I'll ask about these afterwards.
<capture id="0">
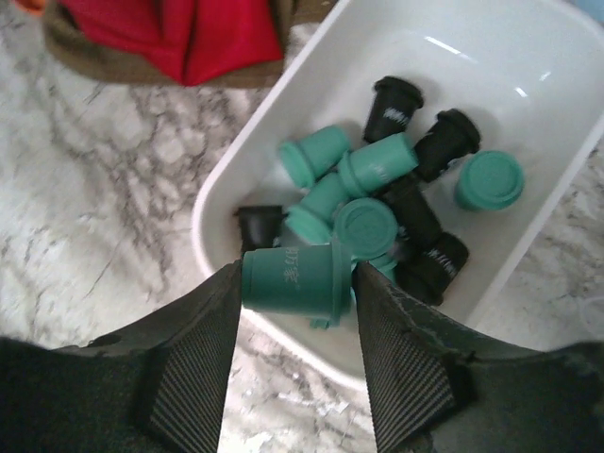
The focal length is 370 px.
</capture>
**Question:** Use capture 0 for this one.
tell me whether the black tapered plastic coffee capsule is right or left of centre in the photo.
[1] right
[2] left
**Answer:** [1]

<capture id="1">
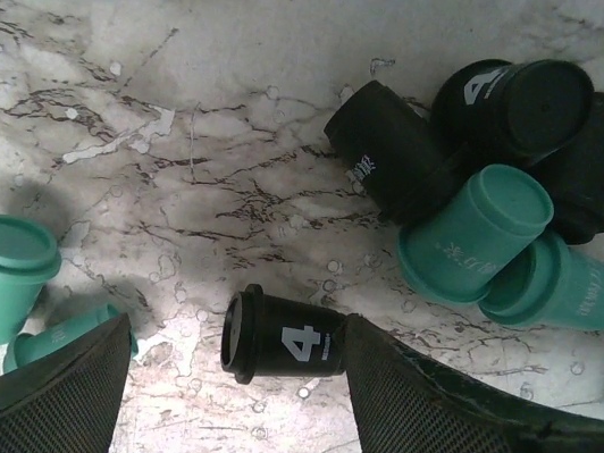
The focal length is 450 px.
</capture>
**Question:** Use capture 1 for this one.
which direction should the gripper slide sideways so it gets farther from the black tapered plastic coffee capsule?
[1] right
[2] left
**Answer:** [2]

